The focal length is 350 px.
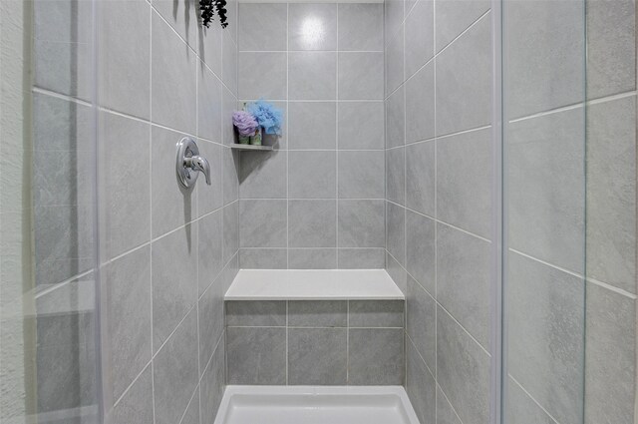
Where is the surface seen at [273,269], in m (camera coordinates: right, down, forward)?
(-0.26, 0.33, 2.02)

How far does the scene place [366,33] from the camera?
1.98 metres

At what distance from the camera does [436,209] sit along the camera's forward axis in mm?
1178

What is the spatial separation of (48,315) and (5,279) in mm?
69

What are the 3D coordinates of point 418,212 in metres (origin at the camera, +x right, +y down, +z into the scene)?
(0.39, 0.00, 1.38)

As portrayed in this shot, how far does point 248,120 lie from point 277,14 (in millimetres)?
689

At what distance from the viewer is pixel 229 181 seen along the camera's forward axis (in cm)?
172

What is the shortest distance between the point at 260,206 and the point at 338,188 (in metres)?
0.45

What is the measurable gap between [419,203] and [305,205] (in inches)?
31.5

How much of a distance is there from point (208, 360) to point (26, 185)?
114 centimetres

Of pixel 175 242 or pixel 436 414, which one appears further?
pixel 436 414

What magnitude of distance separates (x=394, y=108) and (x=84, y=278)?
1.61m

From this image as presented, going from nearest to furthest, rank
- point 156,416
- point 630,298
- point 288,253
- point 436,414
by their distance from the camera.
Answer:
point 630,298 → point 156,416 → point 436,414 → point 288,253

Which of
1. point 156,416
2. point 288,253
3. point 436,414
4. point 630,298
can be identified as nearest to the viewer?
point 630,298

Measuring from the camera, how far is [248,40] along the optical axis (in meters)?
1.97

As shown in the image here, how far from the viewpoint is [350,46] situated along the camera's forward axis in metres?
1.98

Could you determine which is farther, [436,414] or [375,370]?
[375,370]

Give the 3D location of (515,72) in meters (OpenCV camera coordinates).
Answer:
(0.26, -0.18, 0.47)

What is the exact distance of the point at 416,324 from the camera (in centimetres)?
143

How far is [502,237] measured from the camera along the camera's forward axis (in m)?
0.50

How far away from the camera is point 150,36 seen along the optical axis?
0.79 m

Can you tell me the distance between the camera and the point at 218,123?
147cm
